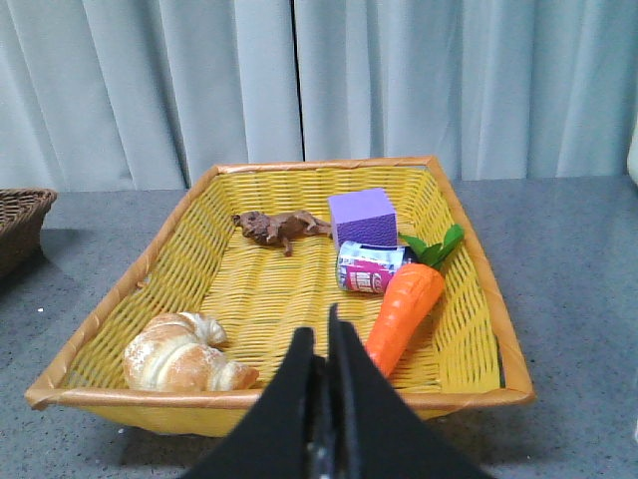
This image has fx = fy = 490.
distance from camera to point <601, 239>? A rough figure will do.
553mm
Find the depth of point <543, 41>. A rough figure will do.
659mm
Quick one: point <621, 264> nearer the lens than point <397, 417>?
Nope
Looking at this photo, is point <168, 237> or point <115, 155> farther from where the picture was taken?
Point <115, 155>
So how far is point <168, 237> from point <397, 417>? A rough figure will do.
442mm
